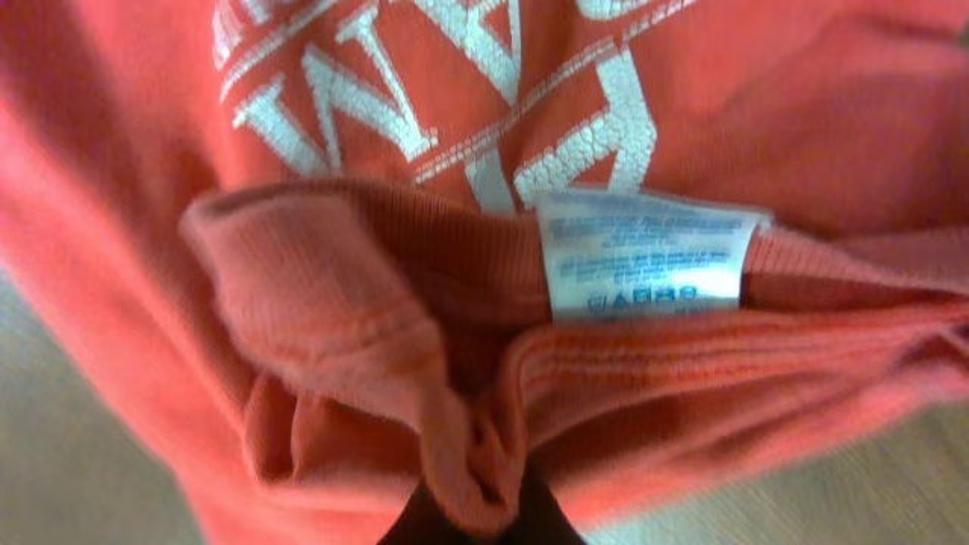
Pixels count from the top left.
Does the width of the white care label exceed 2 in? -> no
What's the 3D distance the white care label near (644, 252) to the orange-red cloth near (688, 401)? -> 1.6 in
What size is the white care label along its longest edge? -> 1.9 in
